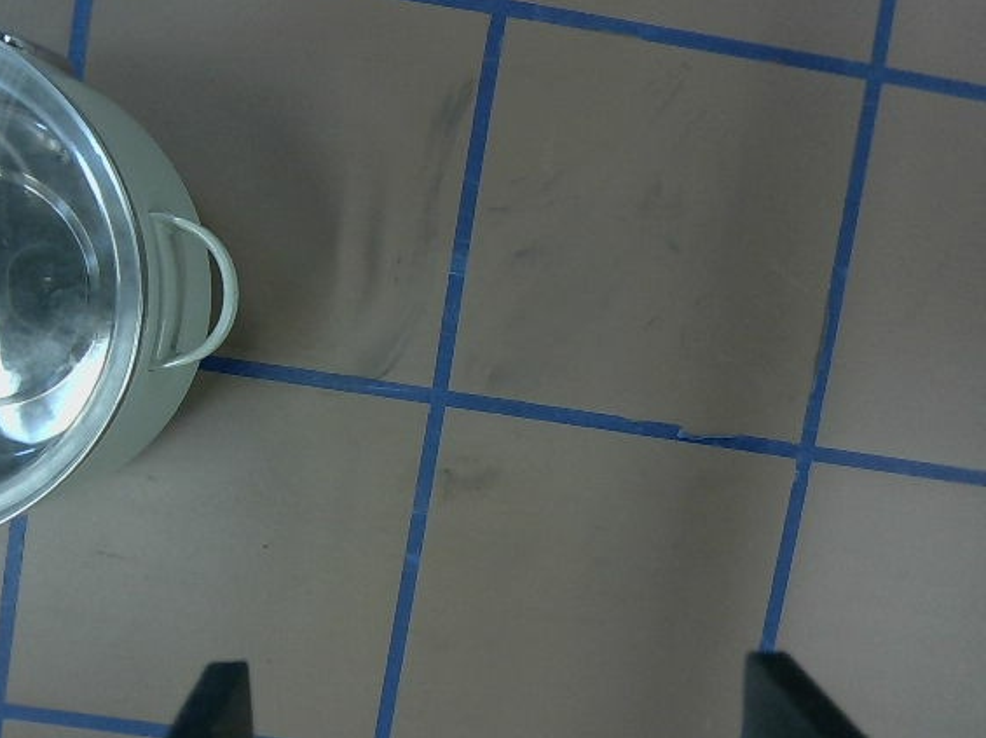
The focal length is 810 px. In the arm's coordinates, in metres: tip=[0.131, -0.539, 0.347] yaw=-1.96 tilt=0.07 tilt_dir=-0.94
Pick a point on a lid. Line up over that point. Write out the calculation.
Lid: pixel (6, 304)
Spot straight below the gripper: (432, 450)
Offset right in the image: about -0.205 m
Offset up in the image: about 0.089 m
Image right, in the arm's axes = (cos(yaw), sin(yaw)) = (cos(-1.96), sin(-1.96)) = (-0.379, -0.925)
Image up, in the arm's axes = (-sin(yaw), cos(yaw)) = (0.925, -0.379)
Move = offset right * image right + offset up * image up = -0.205 * (-0.379, -0.925) + 0.089 * (0.925, -0.379) = (0.160, 0.156) m
Target = tip + move = (0.131, -0.539) + (0.160, 0.156) = (0.291, -0.383) m
Distance to move = sqrt(0.160^2 + 0.156^2) = 0.223 m
Lined up already (within 0.02 m)? 0.223 >= 0.02, so no
